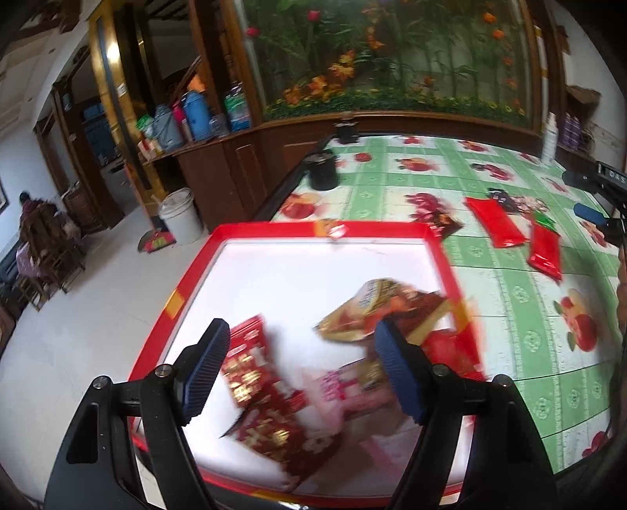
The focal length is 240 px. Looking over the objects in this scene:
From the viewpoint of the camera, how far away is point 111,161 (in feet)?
10.80

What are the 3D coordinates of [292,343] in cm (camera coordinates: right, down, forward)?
(-0.8, 7.2, 19.2)

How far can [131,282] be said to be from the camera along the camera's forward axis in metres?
1.60

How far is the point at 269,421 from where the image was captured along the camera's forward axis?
11.6 centimetres

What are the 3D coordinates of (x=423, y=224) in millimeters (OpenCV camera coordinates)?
(139, -37, 249)

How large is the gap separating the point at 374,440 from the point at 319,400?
0.147ft

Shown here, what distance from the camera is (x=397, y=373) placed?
0.08 metres

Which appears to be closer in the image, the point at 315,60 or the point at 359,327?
the point at 359,327

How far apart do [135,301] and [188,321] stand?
1633 mm

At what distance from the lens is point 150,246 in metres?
1.83

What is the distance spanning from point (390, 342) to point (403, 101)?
1.44m

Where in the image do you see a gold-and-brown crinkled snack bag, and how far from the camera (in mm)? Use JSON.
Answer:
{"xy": [376, 309], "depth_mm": 163}

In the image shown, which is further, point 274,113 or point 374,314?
point 274,113

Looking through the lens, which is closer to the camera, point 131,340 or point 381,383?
point 381,383

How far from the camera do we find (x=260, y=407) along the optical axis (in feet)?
0.41

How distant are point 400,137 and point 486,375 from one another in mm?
676

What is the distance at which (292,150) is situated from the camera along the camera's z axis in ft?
4.55

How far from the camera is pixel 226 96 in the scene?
1.25 m
